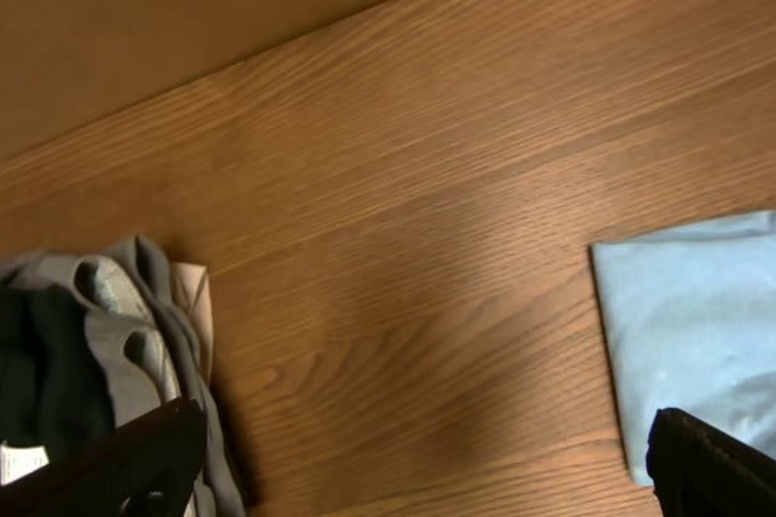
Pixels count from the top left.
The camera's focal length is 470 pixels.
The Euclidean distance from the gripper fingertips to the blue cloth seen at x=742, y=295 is 320 millimeters.
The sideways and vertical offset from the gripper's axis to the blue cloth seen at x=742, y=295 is 221 millimeters to the right and 94 millimeters down.
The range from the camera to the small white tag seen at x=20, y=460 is 292 millimeters.
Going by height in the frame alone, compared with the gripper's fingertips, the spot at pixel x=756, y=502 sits lower.
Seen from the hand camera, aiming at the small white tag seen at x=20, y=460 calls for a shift down.
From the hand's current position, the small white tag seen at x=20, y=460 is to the left.
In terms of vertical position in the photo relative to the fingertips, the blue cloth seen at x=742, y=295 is further up.
